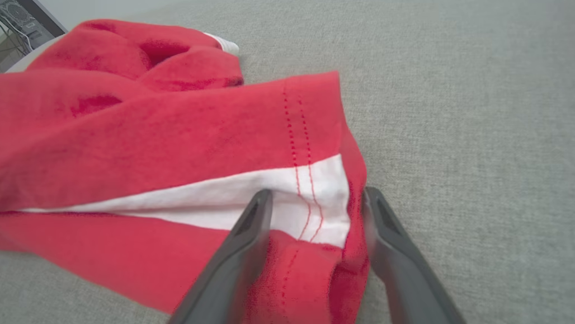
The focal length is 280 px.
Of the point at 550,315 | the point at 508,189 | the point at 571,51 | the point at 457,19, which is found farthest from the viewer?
the point at 457,19

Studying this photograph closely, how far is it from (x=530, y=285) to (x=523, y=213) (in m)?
0.026

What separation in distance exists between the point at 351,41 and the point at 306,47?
0.108 feet

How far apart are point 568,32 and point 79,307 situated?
0.297 meters

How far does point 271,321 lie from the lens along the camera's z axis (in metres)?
0.084

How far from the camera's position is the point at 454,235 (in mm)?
99

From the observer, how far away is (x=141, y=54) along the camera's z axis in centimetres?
17.6

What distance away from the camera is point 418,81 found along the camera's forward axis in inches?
5.78

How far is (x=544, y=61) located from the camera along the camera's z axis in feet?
0.419

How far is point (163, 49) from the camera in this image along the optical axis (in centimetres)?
18.0

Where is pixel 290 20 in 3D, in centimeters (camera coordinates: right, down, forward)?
(0.2, -11.8, 23.5)

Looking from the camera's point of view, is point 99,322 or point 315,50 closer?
point 99,322

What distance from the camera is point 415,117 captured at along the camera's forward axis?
0.134 metres

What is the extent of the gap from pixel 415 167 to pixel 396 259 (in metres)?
0.060

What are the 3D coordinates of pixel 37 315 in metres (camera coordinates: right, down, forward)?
(-0.138, 0.085, 0.155)

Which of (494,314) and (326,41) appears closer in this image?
(494,314)

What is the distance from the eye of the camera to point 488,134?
116 mm
